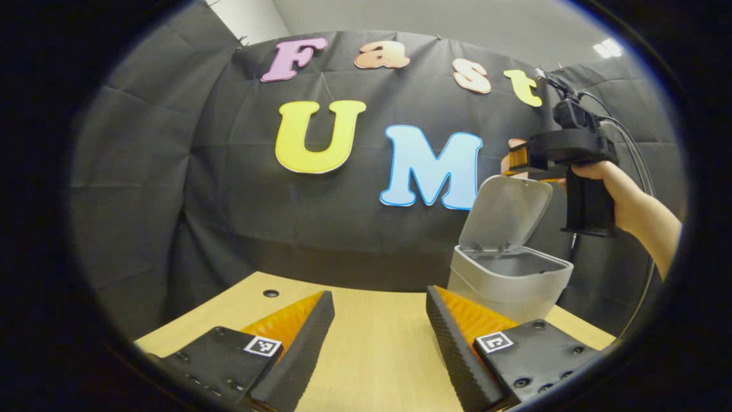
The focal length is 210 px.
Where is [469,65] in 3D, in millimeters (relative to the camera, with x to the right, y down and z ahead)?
(520, -814, 720)

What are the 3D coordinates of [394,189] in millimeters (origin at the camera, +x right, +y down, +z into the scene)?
(101, -65, 728)

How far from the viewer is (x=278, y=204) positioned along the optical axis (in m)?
0.726

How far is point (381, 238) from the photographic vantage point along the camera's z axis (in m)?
0.745

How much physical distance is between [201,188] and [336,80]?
793 millimetres

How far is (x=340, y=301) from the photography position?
0.647 meters

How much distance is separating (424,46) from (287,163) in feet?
3.068

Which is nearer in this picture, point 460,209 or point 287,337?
point 287,337

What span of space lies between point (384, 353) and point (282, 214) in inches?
24.39

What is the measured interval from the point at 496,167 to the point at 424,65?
2.069 ft

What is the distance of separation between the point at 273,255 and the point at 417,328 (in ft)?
1.964

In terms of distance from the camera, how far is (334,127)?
0.704 m

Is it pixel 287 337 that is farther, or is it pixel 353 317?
pixel 353 317

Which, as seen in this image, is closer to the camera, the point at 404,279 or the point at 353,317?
the point at 353,317

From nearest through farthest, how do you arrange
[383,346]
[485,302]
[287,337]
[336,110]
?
1. [287,337]
2. [485,302]
3. [383,346]
4. [336,110]

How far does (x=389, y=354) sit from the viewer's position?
37.5cm

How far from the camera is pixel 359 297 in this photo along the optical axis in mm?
692

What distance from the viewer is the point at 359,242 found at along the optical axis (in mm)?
742

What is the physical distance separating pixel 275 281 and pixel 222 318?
34.4cm

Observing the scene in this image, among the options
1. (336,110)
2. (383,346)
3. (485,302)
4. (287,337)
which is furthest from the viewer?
(336,110)

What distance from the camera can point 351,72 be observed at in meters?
0.715

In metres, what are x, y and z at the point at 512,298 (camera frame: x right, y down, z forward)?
(0.230, 0.171, 0.235)

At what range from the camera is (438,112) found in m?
0.733
